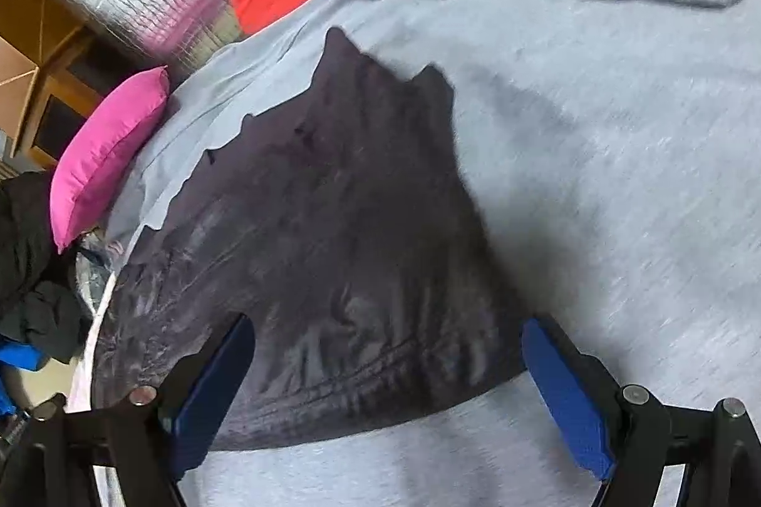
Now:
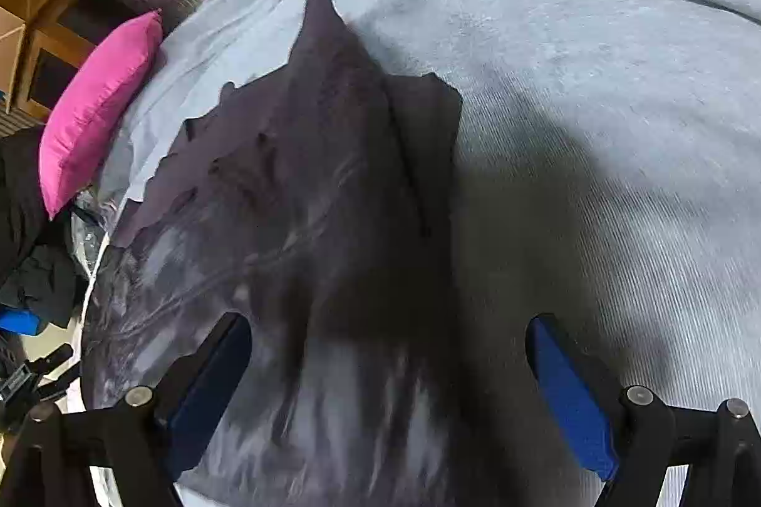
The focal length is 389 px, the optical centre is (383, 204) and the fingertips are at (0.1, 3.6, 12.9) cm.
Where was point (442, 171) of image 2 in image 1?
[446, 143]
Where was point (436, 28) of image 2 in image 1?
[430, 49]
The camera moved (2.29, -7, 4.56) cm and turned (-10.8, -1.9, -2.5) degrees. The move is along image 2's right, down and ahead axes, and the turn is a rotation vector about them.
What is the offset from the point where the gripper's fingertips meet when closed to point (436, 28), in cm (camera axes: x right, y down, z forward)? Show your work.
In image 1: (430, 49)
Lens distortion: small
Corrected for the turn = (430, 49) rotated by (10.8, 1.9, 2.5) degrees = (458, -42)
Shift in y = -42 - 28 = -70 px
Pixels from centre = -42 - 204 = -246 px
Depth = (focal length * move down - pixels from centre * move ahead) / shift = (389 * (-7) - (-246) * 4.56) / (-70) = (-2723 - (-1121.76)) / (-70) = -1601.24 / (-70) = 22.9 cm
Right of the camera ≈ 3.4 cm
Down from the camera ≈ -11.3 cm
From the fingertips = (right, down, depth) - fingertips = (3.4, -11.3, 22.9) - (0.1, 3.6, 12.9) = (3.3, -14.9, 10.0) cm
Is that point where the fingertips would close? no
